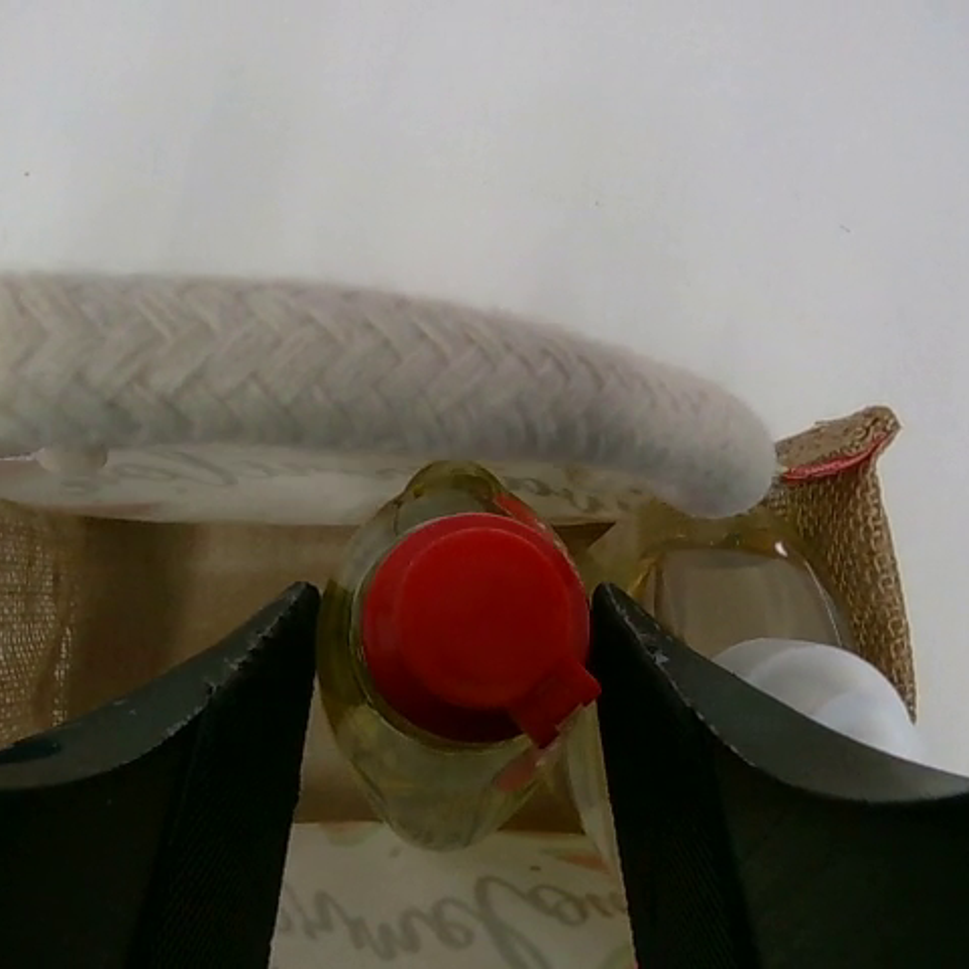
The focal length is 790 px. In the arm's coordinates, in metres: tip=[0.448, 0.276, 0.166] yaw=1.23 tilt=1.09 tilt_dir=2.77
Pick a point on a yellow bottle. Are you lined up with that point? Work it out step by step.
Yellow bottle: pixel (453, 640)
Spot straight below the gripper: (452, 598)
Error right in the picture ≈ -0.002 m
Error up in the picture ≈ -0.009 m
Picture right, in the arm's axes = (cos(yaw), sin(yaw)) = (cos(1.23), sin(1.23)) = (0.334, 0.942)
Picture up, in the arm's axes = (-sin(yaw), cos(yaw)) = (-0.942, 0.334)
Move = error right × picture right + error up × picture up = -0.002 × (0.334, 0.942) + (-0.009) × (-0.942, 0.334) = (0.008, -0.005) m
Target = tip + move = (0.448, 0.276) + (0.008, -0.005) = (0.456, 0.271) m
Length of the move = √(0.008² + (-0.005)²) = 0.009 m
Lined up (within 0.02 m)? 0.009 < 0.02, so yes
